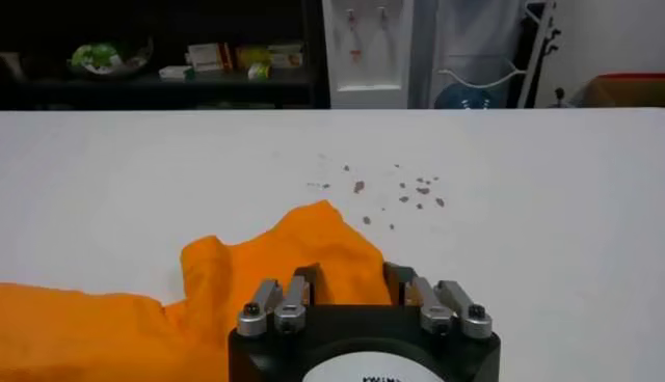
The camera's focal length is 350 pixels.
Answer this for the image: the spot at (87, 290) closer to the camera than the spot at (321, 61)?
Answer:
yes
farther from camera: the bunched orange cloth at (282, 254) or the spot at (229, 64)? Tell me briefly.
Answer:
That would be the spot at (229, 64).
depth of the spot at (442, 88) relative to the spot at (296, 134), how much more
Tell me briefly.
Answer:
About 97.9 centimetres further away.
